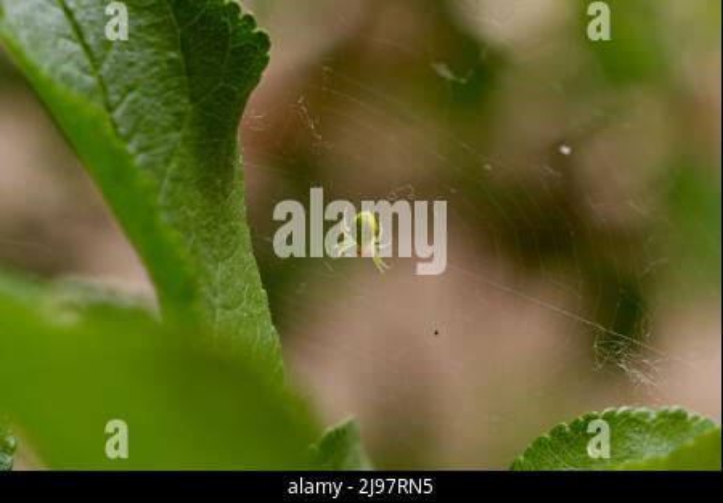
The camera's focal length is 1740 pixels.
What's the distance from my viewpoint to the green leaf @ x=343, y=449? Tell me briefly.

Approximately 20.5 centimetres.

How much distance separates the camera from the green spider? Tell me briefly.

Its depth is about 25.0 centimetres.

